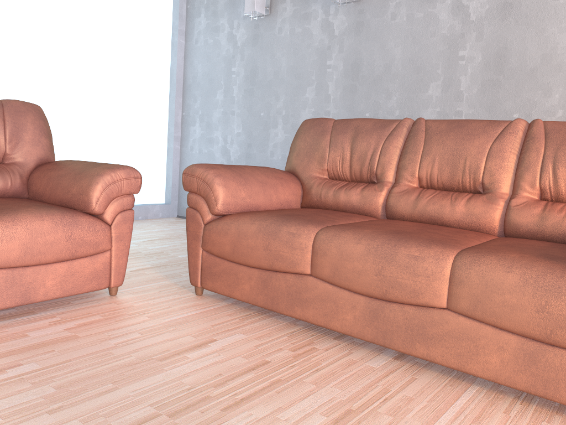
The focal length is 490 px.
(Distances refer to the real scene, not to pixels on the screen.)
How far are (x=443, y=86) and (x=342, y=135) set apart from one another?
1087mm

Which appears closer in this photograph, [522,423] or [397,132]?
[522,423]

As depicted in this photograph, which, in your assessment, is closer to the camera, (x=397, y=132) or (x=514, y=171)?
(x=514, y=171)

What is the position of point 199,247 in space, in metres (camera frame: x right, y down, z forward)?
(-0.41, 0.17, 2.38)

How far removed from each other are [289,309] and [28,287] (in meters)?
1.07

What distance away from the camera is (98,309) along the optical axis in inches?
84.7

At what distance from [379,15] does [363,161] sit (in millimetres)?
1592

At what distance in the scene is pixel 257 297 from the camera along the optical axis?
2166 mm

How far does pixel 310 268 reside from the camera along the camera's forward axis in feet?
6.53

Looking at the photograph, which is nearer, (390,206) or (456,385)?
(456,385)

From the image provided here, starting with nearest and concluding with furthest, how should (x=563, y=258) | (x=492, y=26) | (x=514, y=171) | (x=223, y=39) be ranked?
(x=563, y=258), (x=514, y=171), (x=492, y=26), (x=223, y=39)

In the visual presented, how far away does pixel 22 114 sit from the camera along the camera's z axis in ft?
8.41

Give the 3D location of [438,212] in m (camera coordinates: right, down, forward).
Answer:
(0.70, 0.00, 2.23)

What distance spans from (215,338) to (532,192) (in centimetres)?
146

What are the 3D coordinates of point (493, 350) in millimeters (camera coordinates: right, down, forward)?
(670, 436, 1557)

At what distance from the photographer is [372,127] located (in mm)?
2657

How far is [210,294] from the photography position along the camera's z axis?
2478 mm

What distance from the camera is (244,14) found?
14.5 feet

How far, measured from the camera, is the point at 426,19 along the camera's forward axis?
3.40 m

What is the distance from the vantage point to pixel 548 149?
2.09m

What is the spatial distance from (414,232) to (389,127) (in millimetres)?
858

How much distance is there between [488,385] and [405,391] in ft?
1.03

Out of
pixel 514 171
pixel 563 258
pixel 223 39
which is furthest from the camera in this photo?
pixel 223 39
